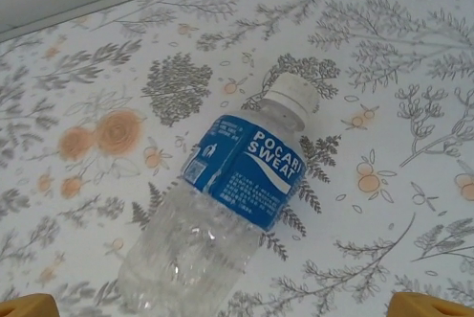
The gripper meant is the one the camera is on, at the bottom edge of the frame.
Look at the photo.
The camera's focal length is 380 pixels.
Query: Is the blue label positioned to the left or right of the gripper in this frame?
Result: The blue label? right.
Query: How far ahead, along the approach direction, is the blue label from the gripper fingers?
Result: 4.4 inches from the fingertips.
